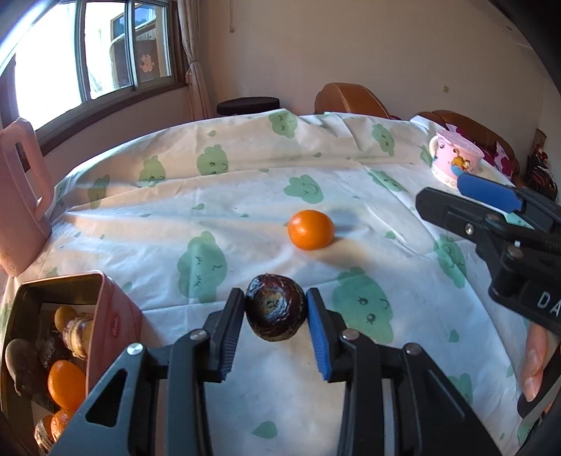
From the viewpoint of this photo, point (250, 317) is 5in away.
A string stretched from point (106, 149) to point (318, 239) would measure 56in.
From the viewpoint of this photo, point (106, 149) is 36in away.
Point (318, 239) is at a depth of 7in.
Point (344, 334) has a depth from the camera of 3in.
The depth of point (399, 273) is 6in.
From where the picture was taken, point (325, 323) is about 3in away.
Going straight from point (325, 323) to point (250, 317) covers 2in.
